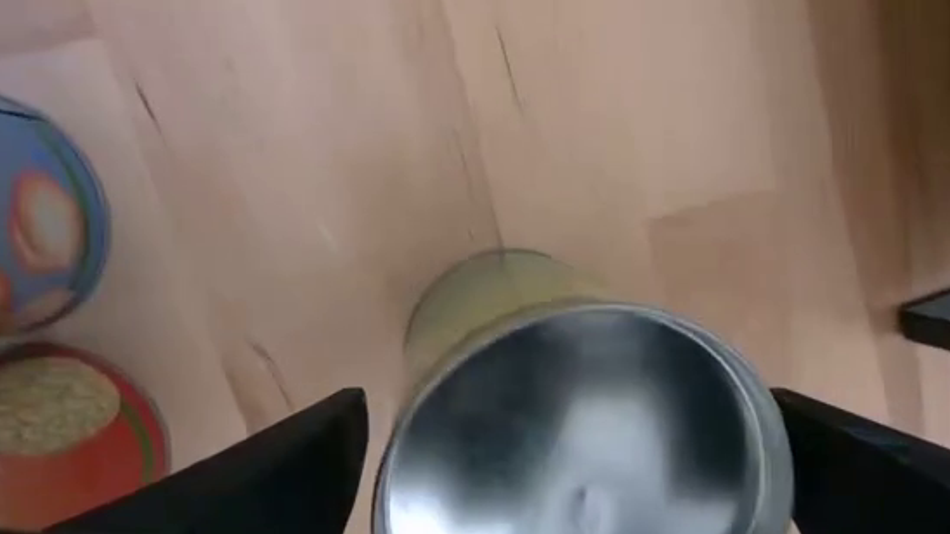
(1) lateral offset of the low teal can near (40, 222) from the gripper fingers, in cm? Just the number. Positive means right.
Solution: -13.0
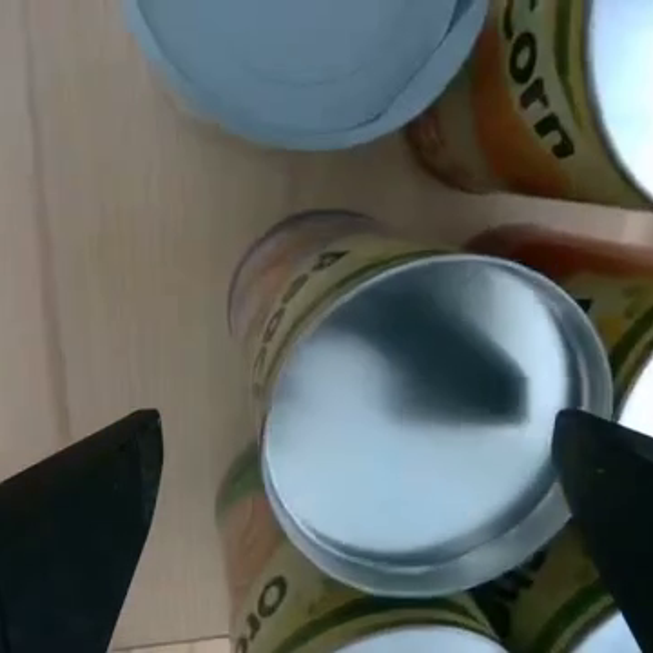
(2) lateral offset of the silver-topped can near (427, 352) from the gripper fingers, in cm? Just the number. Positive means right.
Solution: 1.2
